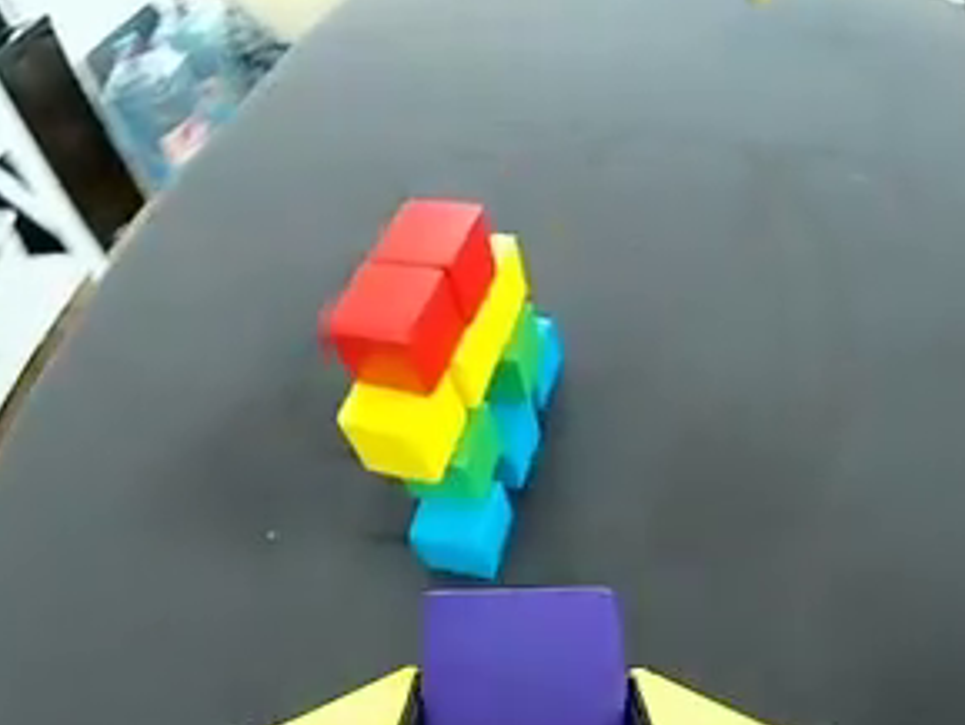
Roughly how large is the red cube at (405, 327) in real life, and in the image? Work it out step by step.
Physical size ≈ 4.1 cm
Opposite edges: (337, 297), (453, 349)
Size in pixels = √((453 − 337)² + (349 − 297)²) = 127 px
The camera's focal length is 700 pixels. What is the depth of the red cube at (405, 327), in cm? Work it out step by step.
Depth = focal length × physical size / size in pixels = 700 × 4.1 / 127 = 22.6 cm
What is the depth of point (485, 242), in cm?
23.8
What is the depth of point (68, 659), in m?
0.280
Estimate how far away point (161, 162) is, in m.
1.844
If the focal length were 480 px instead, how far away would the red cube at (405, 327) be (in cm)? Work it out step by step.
Depth = focal length × physical size / size in pixels = 480 × 4.1 / 127 = 15.5 cm
